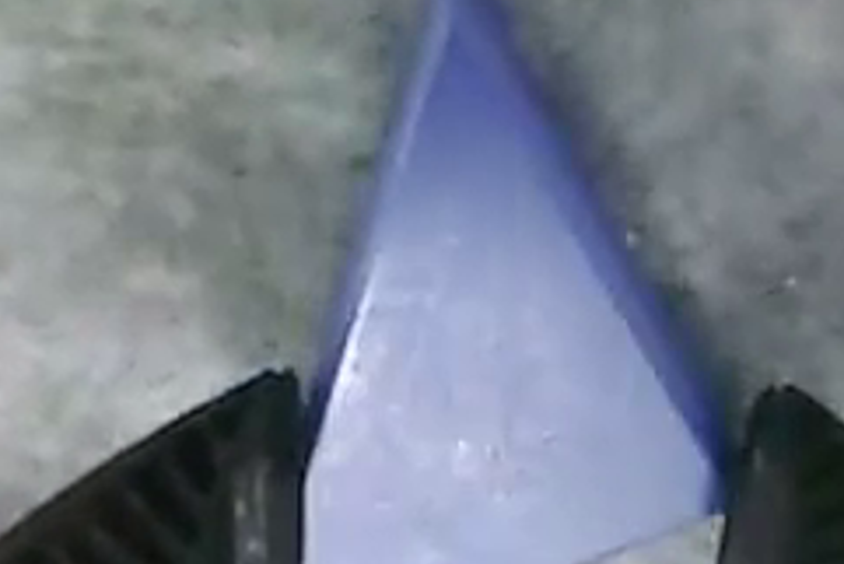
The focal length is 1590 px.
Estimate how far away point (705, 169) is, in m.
0.116
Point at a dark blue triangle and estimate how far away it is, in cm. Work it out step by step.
Location: (516, 411)
Edges: (333, 324), (721, 435)
Apparent span = sqrt((721 - 333)^2 + (435 - 324)^2) = 404 px
Physical span: about 3.0 cm
Depth = focal length * physical span / apparent span = 1590 * 3.0 / 404 = 11.8 cm
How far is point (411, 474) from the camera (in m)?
0.120
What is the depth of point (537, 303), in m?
0.113
